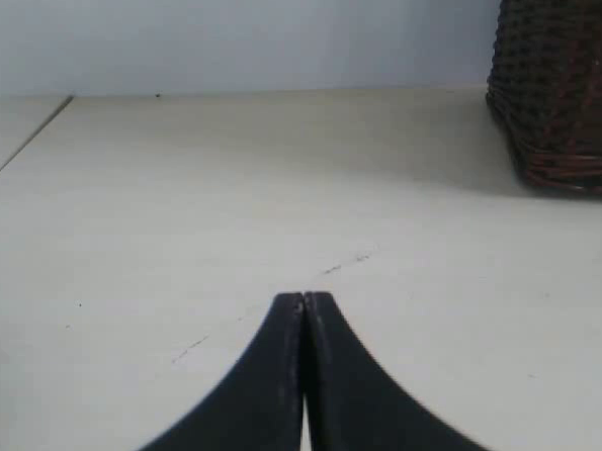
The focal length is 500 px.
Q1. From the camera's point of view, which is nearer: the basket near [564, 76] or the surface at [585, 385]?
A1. the surface at [585, 385]

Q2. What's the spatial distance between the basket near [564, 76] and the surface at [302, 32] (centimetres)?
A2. roughly 34.0 centimetres

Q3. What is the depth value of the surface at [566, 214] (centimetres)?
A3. roughly 42.0 centimetres

